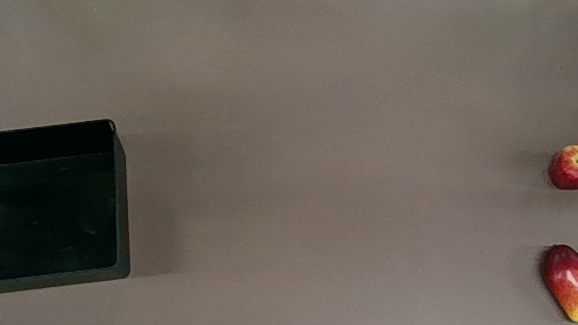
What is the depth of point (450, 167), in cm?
113.6
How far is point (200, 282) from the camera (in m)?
1.070
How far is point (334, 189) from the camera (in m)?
1.123
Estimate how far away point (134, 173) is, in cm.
112.8
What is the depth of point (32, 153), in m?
1.126
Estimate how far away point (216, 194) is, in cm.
112.0
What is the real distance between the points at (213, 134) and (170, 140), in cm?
7.4
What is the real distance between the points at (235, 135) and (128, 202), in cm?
21.3
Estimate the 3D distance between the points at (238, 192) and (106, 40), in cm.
38.3
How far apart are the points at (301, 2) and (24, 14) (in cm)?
51.3
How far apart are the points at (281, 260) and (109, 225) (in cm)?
28.8
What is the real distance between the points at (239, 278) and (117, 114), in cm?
36.7
